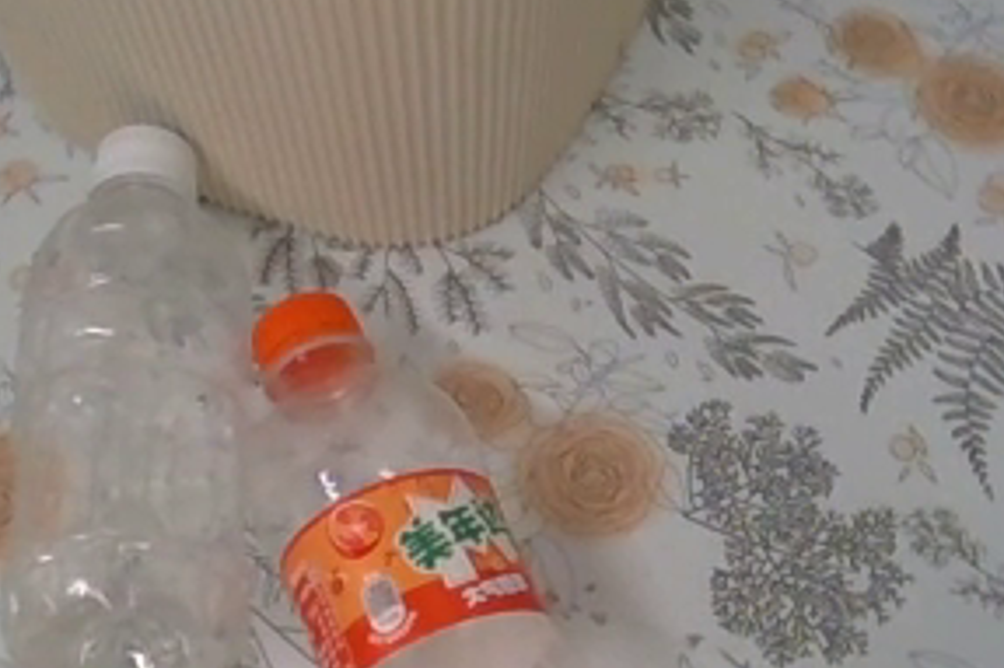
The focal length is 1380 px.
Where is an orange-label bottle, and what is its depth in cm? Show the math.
Location: (411, 561)
Edge pixels: (303, 616), (504, 525)
Span in pixels = √((504 - 303)² + (616 - 525)²) = 221 px
True span ≈ 5.3 cm
Distance = focal length · true span / span in pixels = 1380 · 5.3 / 221 = 33.1 cm
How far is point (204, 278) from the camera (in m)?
0.377
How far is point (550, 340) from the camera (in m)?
0.420
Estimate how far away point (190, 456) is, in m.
0.348
